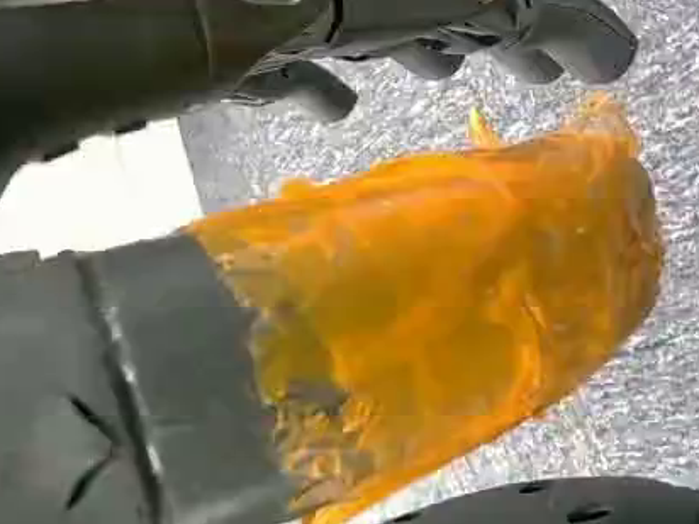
* **the surface at (x=270, y=156) depth from viewpoint:** 1.02 meters.
* **the surface at (x=234, y=190) depth from viewpoint:** 1.11 meters.
* **the surface at (x=674, y=211) depth from viewpoint:** 0.57 meters.
